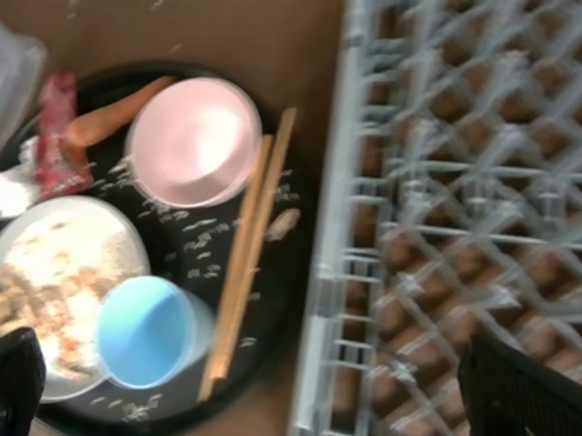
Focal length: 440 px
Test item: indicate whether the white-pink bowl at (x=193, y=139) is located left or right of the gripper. Left
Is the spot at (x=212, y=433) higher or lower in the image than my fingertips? Lower
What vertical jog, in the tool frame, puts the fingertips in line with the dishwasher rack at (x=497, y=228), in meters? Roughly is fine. 0.09 meters down
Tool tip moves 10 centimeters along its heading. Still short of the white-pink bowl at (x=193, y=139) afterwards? Yes
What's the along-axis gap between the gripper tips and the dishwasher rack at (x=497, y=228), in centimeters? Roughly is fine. Approximately 23 centimeters
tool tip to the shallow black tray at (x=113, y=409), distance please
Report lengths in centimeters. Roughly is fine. Approximately 35 centimeters
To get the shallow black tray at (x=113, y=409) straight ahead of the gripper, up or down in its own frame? Down
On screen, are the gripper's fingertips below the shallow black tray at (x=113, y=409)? No
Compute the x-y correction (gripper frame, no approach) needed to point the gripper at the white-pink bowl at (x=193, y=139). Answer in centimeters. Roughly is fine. 5 centimeters to the left / 6 centimeters down
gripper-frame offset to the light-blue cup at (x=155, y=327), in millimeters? 73 millimeters to the left / 172 millimeters down / 201 millimeters forward
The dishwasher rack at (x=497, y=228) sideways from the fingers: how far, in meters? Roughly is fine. 0.20 meters to the right
